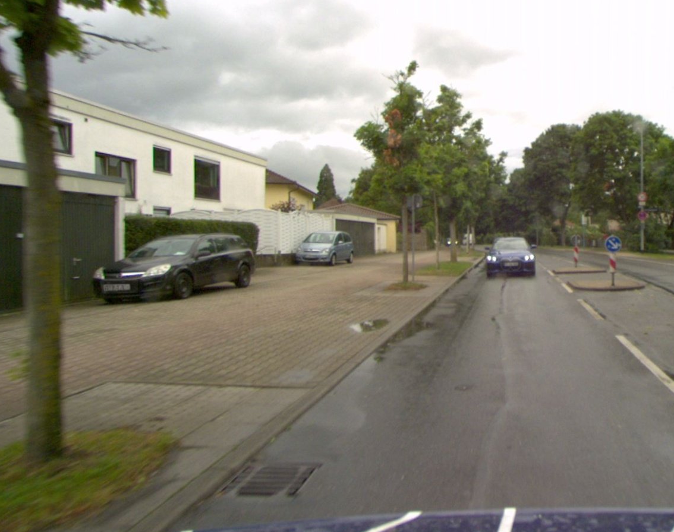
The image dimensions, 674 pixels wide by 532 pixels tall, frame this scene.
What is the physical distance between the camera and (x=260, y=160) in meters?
37.1

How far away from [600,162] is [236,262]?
3378 centimetres

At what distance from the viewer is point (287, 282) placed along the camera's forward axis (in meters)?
18.6

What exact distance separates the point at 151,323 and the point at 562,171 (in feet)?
169

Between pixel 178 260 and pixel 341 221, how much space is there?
19.5 m

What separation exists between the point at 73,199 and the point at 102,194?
772 mm

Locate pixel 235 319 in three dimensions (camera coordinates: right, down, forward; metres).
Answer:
(-1.69, 0.97, 11.32)

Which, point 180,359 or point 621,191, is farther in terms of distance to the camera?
point 621,191

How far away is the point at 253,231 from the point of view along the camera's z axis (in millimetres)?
22205

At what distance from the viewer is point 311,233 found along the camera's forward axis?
2851cm

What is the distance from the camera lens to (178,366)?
7.75 m

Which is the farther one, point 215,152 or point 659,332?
point 215,152

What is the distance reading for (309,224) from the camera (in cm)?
2845

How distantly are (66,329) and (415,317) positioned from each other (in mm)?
5721

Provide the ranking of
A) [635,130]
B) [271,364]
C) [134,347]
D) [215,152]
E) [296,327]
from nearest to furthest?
[271,364]
[134,347]
[296,327]
[215,152]
[635,130]

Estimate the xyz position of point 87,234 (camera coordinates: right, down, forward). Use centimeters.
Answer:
(-532, -78, 1491)

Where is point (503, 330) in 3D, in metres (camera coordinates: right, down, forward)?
(2.91, 1.16, 9.15)

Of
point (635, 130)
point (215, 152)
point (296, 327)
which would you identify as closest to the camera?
point (296, 327)

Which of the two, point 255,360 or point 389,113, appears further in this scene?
point 389,113

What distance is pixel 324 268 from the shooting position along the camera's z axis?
24.9 m

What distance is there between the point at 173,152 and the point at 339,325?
21.0m

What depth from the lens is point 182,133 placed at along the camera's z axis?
1158 inches

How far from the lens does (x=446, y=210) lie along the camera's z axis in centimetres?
2687
